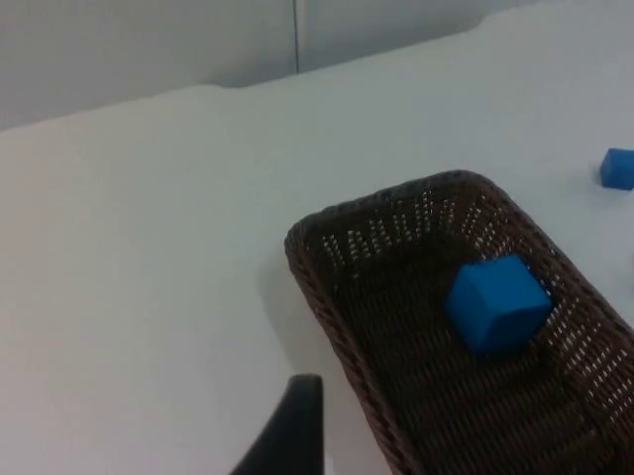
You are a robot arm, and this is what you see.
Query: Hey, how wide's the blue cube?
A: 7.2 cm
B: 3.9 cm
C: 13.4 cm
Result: A: 7.2 cm
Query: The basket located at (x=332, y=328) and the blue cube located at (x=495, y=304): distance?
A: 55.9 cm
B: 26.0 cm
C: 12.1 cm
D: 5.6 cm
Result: C: 12.1 cm
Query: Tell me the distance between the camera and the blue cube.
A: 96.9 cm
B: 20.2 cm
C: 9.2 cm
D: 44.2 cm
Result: D: 44.2 cm
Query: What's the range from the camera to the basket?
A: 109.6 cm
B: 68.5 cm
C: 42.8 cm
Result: C: 42.8 cm
